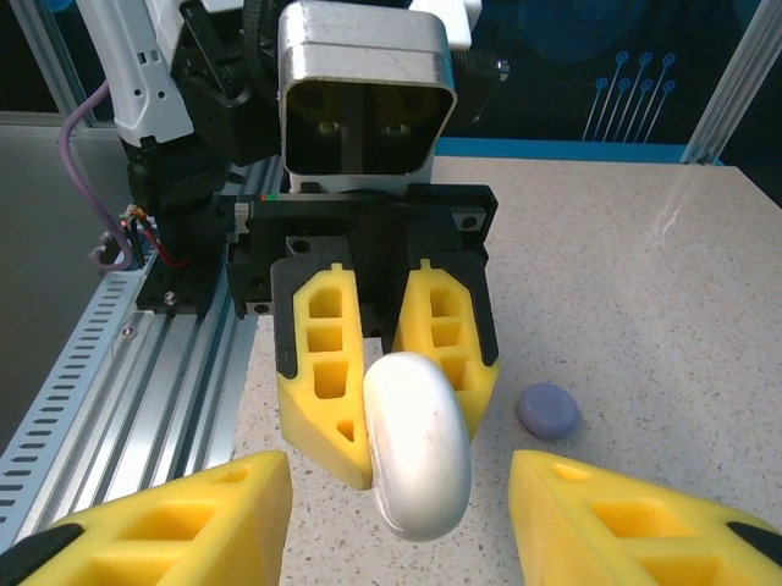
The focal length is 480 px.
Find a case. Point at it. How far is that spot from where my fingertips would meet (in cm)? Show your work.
Where the fingertips would meet: at (399, 475), depth ≈ 9.3 cm
Case: at (417, 446), depth ≈ 11.1 cm
Forward = object depth − fingertip depth = 11.1 − 9.3 = 1.8 cm
Right of the fingertips ≈ 0.4 cm
Down from the fingertips ≈ 0.0 cm
Total distance = √(forward² + right² + down²) = √(1.8² + 0.4² + 0.0²) = 1.8 cm
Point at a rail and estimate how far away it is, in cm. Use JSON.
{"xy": [135, 366], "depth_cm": 42.7}
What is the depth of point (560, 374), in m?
0.449
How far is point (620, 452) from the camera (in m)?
0.394
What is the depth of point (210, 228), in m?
0.506
